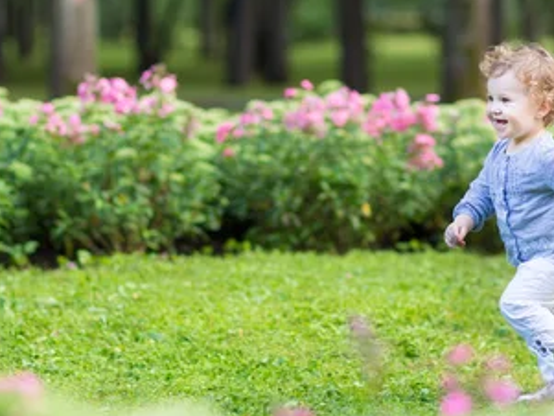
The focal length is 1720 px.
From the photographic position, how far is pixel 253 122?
37.2ft

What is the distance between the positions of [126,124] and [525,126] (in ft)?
15.4

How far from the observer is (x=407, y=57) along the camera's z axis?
172 ft

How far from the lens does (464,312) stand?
28.4ft

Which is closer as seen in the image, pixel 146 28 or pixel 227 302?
pixel 227 302

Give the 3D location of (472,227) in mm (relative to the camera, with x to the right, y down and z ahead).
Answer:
(756, 75, 6639)

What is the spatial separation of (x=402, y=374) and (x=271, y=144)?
13.7 feet

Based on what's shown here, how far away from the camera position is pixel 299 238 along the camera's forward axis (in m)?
11.1

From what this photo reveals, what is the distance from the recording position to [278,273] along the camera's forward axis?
9749mm

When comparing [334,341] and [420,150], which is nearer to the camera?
[334,341]

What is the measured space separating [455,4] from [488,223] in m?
7.22

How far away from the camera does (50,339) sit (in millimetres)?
7837

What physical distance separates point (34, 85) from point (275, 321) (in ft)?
81.6

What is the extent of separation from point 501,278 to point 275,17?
22124 millimetres

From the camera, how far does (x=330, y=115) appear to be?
11.1m

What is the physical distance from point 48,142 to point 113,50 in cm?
4972

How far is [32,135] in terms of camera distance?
34.9ft

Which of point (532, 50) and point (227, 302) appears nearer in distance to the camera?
point (532, 50)

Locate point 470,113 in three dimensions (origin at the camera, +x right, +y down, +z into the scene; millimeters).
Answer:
(1350, -662, 11952)

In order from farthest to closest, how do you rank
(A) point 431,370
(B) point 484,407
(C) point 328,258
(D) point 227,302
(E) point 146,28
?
(E) point 146,28, (C) point 328,258, (D) point 227,302, (A) point 431,370, (B) point 484,407

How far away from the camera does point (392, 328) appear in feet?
26.6

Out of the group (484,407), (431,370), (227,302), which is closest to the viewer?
(484,407)

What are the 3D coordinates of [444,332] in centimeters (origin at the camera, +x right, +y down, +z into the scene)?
(79, 59, 812)
